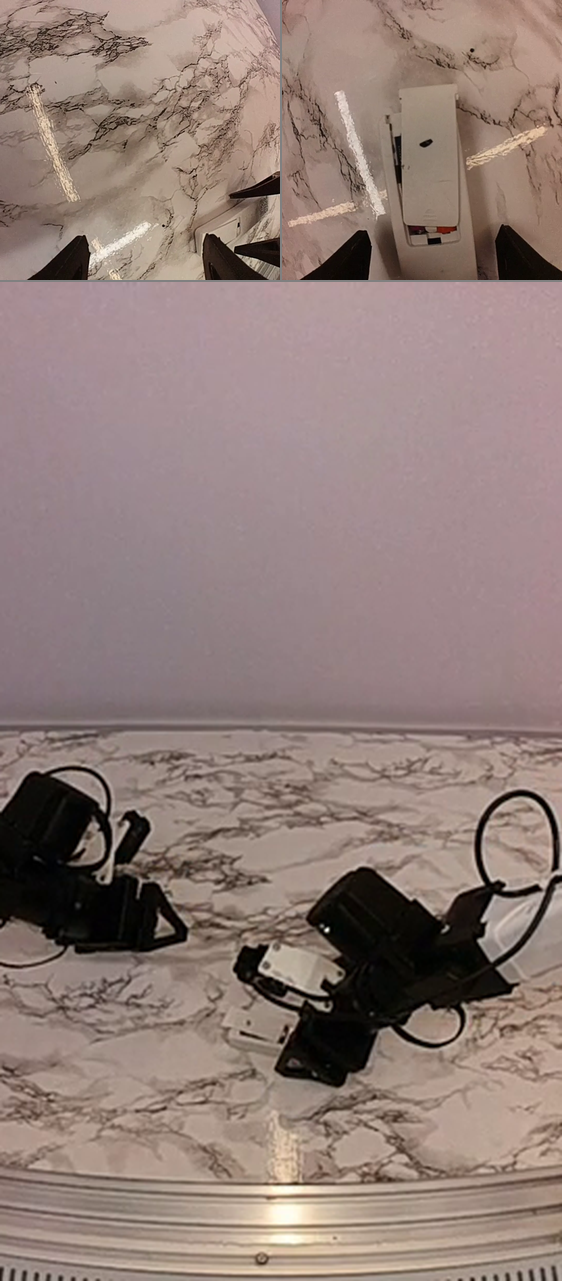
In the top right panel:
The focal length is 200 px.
Please estimate the fingertips' distance from the batteries seen at (443, 229). (in cm) Answer in a sentence. The fingertips are 1.8 centimetres from the batteries seen at (443, 229).
Looking at this wrist-camera photo, should the end effector go up or down to be pointed right at the white cover seen at (429, 158)? Tell me briefly. Should be up.
Is the white cover seen at (429, 158) still farther away than 2 centimetres along the line the tool tip is pointing? Yes or no? no
Tell me how far the end effector's fingertips are from the remote seen at (434, 260). (in cm) Tell me briefly. 1.6 centimetres, roughly.
